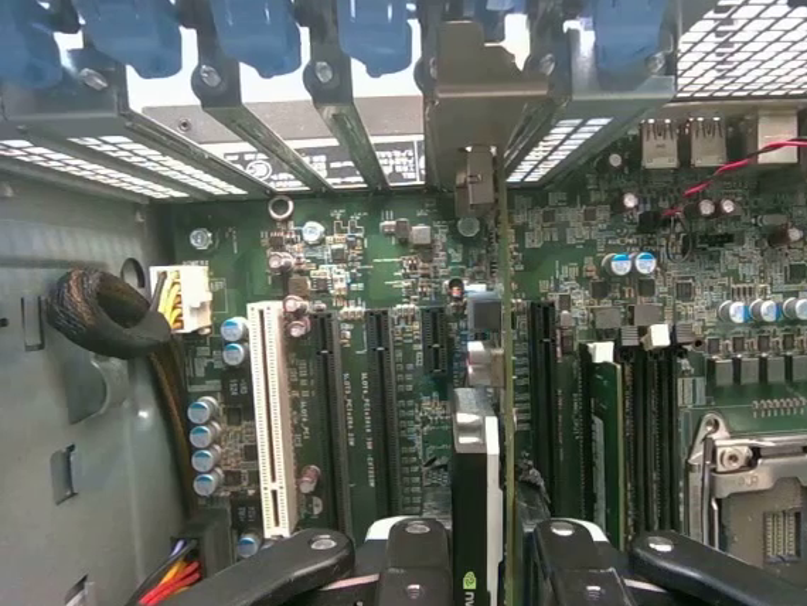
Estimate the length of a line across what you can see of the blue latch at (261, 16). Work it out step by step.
Real span ≈ 1.3 cm
Edges: (215, 28), (292, 8)
Span in the image = √((292 − 215)² + (28 − 8)²) = 80 px
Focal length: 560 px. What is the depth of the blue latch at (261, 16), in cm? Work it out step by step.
Distance = focal length × real span / span in the image = 560 × 1.3 / 80 = 9.1 cm
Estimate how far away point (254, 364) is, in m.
0.200
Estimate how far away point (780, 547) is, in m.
0.223
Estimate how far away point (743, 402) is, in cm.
22.0
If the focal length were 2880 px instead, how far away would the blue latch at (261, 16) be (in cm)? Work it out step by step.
Distance = focal length × real span / span in the image = 2880 × 1.3 / 80 = 46.8 cm
